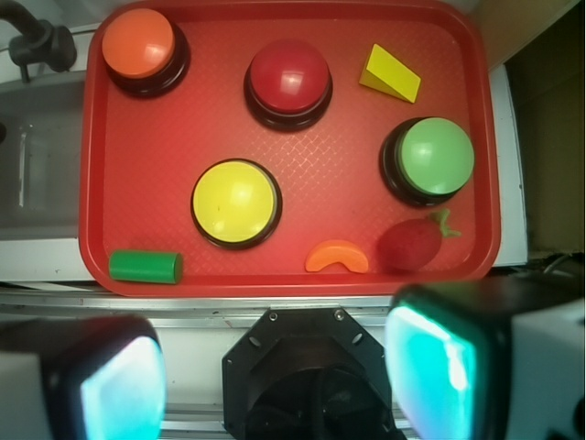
Let me know whether the point at (359, 65) is farther from the camera than 200 mm. Return a boolean. -> True
Tell me the distance between the camera and the point at (191, 207). [millimeters] Leave out the unit. -> 285
is the camera less than 170 mm away from the point at (431, 221)
Return a boolean. -> False
